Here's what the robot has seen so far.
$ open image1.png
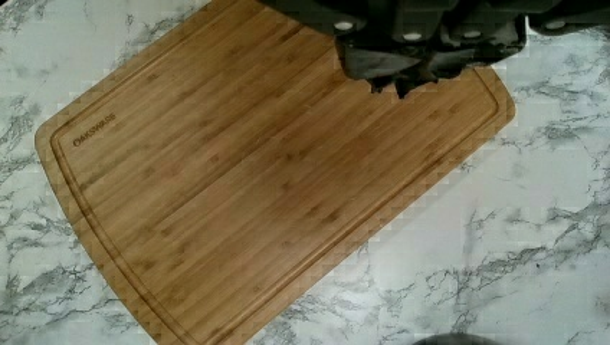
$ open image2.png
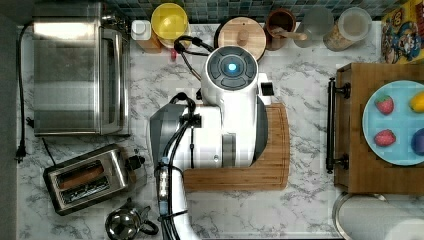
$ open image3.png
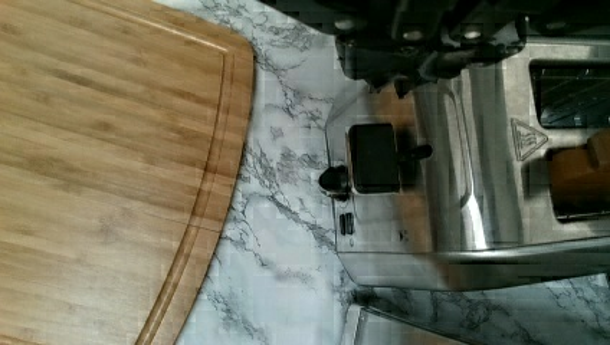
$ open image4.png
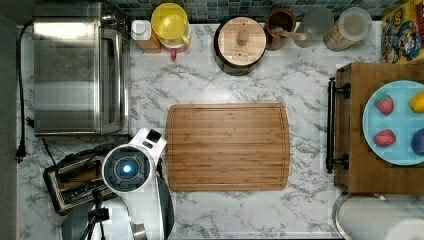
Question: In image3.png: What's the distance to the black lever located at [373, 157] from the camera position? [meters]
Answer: 0.246 m

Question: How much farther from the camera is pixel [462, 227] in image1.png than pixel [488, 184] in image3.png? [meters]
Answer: 0.206 m

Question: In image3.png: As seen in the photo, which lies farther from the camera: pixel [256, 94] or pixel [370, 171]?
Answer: pixel [256, 94]

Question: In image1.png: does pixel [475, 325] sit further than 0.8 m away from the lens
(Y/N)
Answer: N

